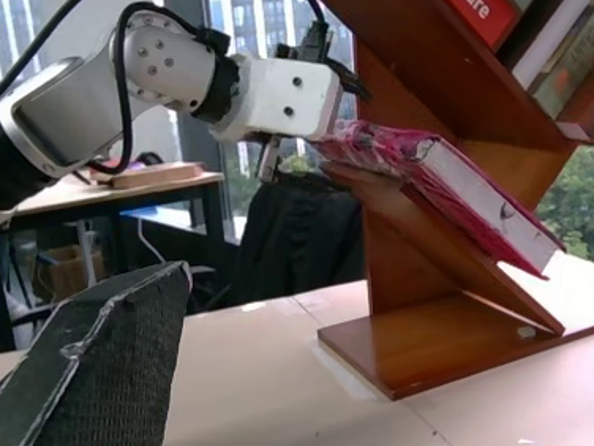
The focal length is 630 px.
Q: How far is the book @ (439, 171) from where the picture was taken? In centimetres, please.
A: 37.8 centimetres, roughly.
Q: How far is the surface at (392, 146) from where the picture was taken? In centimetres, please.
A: 38.7 centimetres, roughly.
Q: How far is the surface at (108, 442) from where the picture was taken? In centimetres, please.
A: 7.2 centimetres, roughly.
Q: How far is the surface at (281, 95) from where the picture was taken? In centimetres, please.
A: 38.9 centimetres, roughly.
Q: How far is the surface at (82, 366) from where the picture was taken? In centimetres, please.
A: 6.9 centimetres, roughly.
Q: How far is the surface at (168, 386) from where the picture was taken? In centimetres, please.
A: 9.2 centimetres, roughly.
